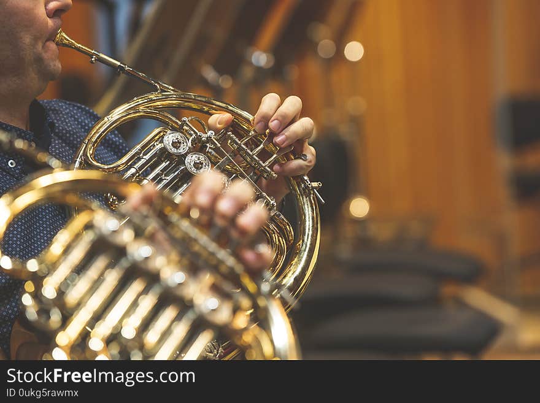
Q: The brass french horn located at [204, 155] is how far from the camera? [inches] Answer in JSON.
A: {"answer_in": 59.5}
